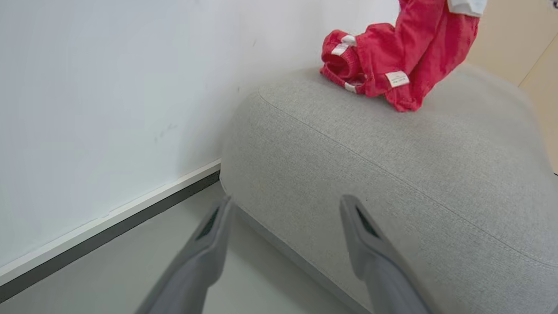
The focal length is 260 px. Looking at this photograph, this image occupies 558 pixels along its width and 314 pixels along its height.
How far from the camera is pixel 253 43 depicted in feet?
1.887

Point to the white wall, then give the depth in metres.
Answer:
(72, 85), 0.345 metres

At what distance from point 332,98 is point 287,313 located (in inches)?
15.79

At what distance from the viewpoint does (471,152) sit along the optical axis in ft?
1.235

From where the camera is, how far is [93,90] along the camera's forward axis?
0.371 meters

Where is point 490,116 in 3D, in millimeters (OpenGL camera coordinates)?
(393, 76, -478)

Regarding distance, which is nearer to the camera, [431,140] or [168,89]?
[431,140]

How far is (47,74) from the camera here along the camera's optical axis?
1.046 ft

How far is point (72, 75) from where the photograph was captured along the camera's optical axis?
13.38 inches

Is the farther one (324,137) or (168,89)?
(168,89)

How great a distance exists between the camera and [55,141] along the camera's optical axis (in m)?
0.359

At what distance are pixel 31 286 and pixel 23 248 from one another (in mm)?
83

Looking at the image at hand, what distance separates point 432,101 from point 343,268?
340 millimetres

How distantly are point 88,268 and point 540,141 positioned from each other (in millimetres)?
877

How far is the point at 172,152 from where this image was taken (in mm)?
545

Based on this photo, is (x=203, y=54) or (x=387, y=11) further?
(x=387, y=11)

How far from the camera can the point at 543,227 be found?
12.04 inches

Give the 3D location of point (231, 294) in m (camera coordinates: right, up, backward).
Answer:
(-0.091, -0.264, -0.475)
